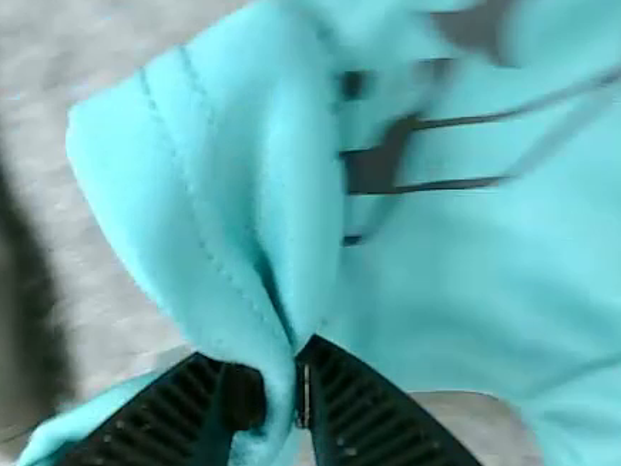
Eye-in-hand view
* **depth at the surface at <353, 449>:** 96 mm.
* **nearer item, the surface at <423, 436> vs the surface at <14, 228>:** The surface at <423, 436>.
* **camera-to-surface at <17, 311> distance:** 223 mm.
* **depth reading for the surface at <121, 36>:** 195 mm.
* **distant one of the surface at <305, 394>, the surface at <126, 318>:** The surface at <126, 318>.
